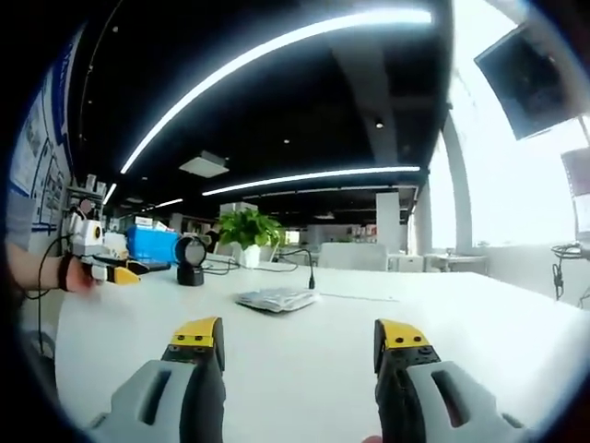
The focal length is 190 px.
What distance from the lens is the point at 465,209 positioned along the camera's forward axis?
1755 millimetres

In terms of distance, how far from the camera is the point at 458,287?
1.530 feet

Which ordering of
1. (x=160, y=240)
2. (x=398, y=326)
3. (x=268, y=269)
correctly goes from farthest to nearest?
1. (x=268, y=269)
2. (x=160, y=240)
3. (x=398, y=326)

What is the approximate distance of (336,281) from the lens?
0.699 m

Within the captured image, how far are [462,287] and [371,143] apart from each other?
317.1 centimetres

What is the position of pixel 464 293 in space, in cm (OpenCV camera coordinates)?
(44.7, 18.6, 40.0)

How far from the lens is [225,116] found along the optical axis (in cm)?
251.3

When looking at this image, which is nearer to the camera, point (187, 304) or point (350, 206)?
point (187, 304)

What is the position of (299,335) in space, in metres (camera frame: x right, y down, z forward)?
(-0.011, 0.155, 0.252)

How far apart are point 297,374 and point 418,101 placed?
2.990 meters

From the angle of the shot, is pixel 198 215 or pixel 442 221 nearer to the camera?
pixel 442 221

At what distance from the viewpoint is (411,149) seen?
119.89 inches

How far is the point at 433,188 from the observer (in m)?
3.274

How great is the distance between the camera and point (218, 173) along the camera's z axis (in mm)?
4213

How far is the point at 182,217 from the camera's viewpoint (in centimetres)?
530.6

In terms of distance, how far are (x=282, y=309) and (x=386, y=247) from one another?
0.927 m

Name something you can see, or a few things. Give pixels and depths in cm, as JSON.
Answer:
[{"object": "packet", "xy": [276, 298], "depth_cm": 38.7}, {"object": "dark stand", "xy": [191, 258], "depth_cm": 45.4}]

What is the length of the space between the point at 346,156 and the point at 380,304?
3568 millimetres
